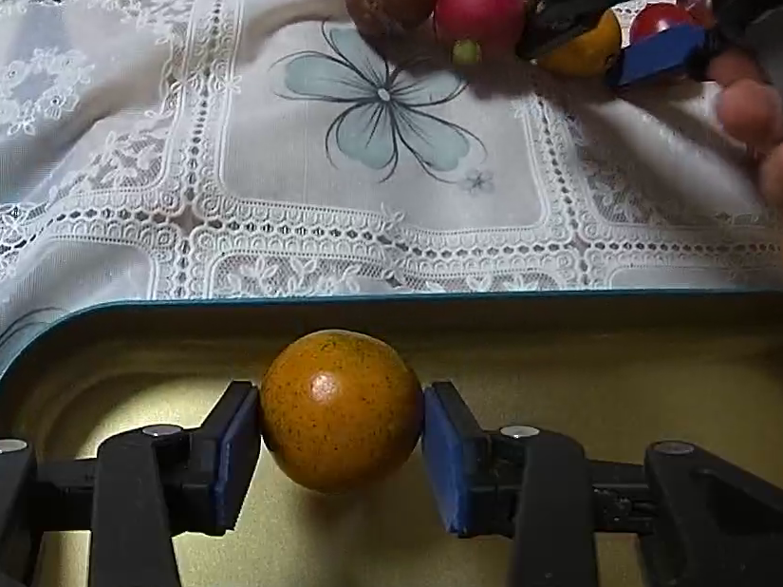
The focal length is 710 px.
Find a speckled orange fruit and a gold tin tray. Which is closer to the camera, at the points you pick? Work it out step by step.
Speckled orange fruit: at (342, 409), depth ≈ 13.5 cm
Gold tin tray: at (528, 335), depth ≈ 21.3 cm
Compare the depths: 13.5 < 21.3
Answer: speckled orange fruit
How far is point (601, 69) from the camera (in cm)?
27.3
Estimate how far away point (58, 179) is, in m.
0.223
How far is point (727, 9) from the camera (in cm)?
16.9
